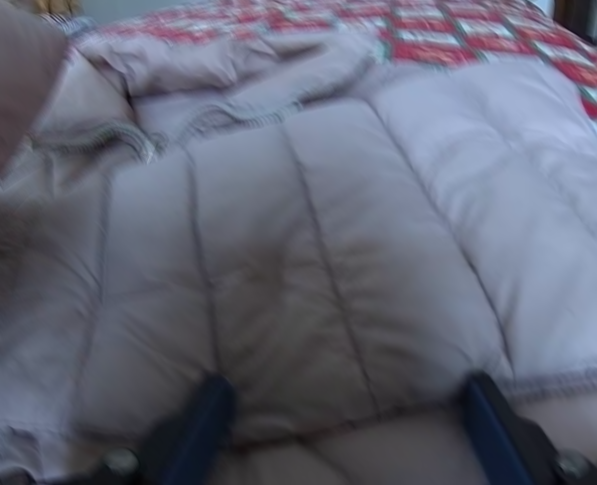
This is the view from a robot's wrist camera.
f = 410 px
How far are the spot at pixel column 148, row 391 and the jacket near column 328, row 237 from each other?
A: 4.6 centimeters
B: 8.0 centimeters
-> B
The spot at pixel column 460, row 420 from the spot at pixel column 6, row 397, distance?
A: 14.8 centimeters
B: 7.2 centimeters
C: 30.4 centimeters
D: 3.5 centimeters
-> A
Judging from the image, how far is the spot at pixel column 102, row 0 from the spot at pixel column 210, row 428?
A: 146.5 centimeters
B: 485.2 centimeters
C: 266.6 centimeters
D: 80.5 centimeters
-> C
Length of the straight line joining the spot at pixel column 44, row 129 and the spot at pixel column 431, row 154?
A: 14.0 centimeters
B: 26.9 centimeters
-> B
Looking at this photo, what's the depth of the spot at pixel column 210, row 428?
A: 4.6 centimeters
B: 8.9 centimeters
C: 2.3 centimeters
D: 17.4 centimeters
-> B
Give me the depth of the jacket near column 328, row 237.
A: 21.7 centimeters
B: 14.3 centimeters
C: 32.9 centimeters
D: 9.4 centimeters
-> B
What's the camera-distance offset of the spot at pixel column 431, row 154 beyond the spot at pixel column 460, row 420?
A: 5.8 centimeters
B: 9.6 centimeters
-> A
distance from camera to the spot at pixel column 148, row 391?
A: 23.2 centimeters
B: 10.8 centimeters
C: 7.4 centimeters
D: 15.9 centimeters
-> B
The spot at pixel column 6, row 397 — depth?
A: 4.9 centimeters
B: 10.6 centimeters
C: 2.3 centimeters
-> B
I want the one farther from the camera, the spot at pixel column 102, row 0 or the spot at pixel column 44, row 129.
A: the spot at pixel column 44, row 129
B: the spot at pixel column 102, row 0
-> B
